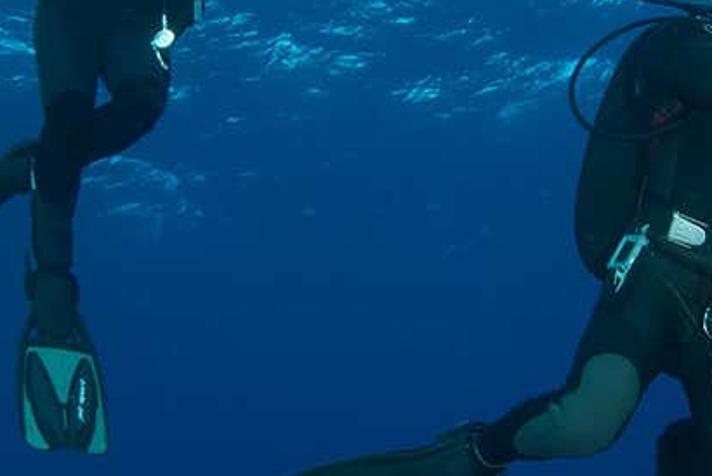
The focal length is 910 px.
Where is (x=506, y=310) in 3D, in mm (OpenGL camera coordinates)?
(10570, -5003, -64110)

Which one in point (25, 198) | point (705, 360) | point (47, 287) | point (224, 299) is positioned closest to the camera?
point (705, 360)

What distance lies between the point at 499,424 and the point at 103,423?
2781mm

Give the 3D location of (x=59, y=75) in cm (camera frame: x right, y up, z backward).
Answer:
(-205, 113, -639)

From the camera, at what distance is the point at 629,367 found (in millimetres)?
4649

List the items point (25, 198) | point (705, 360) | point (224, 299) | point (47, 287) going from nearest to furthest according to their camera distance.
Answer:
1. point (705, 360)
2. point (47, 287)
3. point (25, 198)
4. point (224, 299)

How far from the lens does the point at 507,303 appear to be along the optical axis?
61522 mm

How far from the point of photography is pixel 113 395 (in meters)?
81.7

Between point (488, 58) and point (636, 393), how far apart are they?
63.8 feet

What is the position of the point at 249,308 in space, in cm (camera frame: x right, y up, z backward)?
(-597, -389, -5249)

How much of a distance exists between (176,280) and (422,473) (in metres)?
40.8

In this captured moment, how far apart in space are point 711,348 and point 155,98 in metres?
3.94

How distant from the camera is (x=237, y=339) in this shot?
2422 inches

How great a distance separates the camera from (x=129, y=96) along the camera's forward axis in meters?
6.31

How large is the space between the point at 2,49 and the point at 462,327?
5238 centimetres

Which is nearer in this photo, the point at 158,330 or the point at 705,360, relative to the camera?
the point at 705,360

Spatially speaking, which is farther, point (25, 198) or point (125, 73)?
point (25, 198)

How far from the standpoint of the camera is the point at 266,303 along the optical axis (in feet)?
168

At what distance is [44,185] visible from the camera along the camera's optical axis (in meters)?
6.30

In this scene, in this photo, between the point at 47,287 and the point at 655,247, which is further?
the point at 47,287

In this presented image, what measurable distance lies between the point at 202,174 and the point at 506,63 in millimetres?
11377

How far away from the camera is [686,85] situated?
4418 mm

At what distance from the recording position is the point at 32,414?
20.5ft
